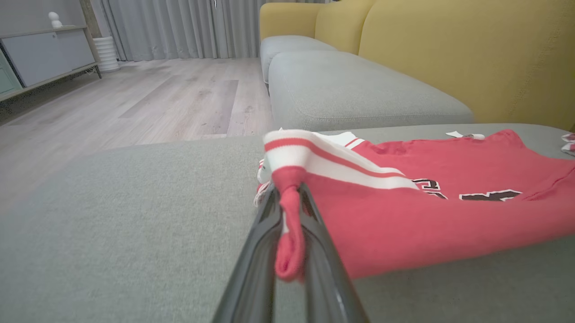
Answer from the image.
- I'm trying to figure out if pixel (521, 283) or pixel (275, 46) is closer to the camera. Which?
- pixel (521, 283)
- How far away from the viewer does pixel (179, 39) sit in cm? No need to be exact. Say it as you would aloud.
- three hundred three centimetres
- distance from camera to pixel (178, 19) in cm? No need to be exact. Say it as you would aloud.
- two hundred ninety centimetres
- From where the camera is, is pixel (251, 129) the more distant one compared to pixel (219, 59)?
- no
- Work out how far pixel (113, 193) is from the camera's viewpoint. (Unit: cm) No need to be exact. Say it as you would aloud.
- twenty-six centimetres
